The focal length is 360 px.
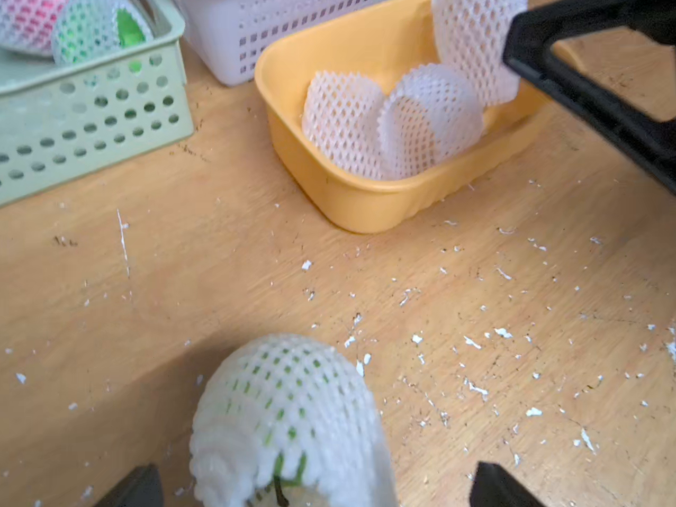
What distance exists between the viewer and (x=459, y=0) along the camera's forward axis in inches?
11.99

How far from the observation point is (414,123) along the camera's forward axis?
24.2 centimetres

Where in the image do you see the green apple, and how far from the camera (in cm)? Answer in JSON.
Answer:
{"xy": [290, 467], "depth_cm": 11.2}

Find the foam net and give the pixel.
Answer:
(284, 395)

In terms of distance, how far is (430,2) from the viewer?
34.7cm

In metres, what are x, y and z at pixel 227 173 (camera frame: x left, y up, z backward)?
(0.092, 0.061, -0.294)

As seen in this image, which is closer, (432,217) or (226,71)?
(432,217)

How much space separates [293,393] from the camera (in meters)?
0.132

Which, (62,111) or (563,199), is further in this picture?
(563,199)

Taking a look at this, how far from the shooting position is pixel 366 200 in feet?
0.779

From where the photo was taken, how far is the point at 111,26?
24.9cm

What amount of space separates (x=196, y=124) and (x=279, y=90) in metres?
0.086

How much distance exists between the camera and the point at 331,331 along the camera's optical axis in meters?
0.237

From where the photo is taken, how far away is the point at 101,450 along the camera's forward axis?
0.183 meters

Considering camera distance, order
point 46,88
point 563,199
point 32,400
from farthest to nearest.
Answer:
1. point 563,199
2. point 46,88
3. point 32,400

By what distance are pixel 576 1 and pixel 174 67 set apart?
0.793ft

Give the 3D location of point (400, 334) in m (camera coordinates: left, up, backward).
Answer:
(-0.042, -0.052, -0.242)

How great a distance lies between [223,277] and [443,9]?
0.892ft

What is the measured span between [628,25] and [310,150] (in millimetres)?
149
